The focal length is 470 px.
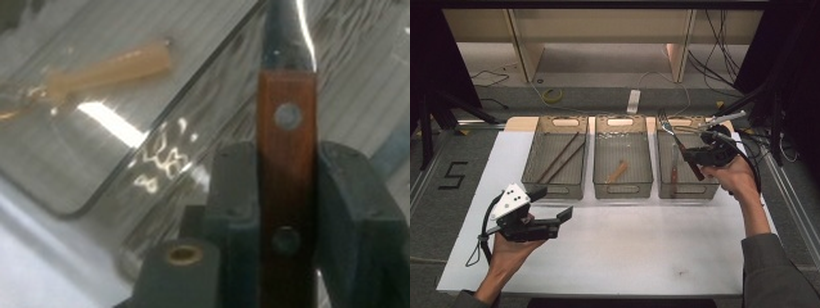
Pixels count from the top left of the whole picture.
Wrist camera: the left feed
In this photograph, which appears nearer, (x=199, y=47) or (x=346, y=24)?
(x=346, y=24)

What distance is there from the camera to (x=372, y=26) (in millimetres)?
292

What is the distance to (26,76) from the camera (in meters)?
0.317

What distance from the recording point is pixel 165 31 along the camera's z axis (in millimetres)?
320

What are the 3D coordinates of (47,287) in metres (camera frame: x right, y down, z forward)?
(-0.083, 0.071, 0.255)

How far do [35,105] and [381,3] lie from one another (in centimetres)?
22.8

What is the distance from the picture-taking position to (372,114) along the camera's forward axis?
0.273m

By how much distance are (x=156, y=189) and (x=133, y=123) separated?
0.242 ft

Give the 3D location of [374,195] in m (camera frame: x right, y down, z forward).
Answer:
(0.028, 0.007, 0.073)

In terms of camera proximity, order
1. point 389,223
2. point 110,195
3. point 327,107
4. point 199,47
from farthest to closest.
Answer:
point 199,47 → point 327,107 → point 110,195 → point 389,223

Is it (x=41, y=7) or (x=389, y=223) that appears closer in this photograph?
(x=389, y=223)

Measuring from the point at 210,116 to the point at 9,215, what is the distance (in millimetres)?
133

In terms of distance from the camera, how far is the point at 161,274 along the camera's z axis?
0.209 feet

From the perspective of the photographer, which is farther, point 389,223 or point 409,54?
point 409,54

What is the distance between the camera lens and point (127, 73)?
0.961 ft

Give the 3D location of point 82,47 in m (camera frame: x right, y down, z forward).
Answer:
(-0.083, -0.072, 0.323)

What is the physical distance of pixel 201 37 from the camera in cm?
31.3

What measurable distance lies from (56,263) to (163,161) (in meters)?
0.092

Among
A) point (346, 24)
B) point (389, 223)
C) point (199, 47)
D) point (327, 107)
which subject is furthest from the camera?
point (199, 47)

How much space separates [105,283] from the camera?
0.826ft

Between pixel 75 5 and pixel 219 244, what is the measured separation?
12.02 inches

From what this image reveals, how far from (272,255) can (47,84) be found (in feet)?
0.811

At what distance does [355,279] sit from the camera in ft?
0.226
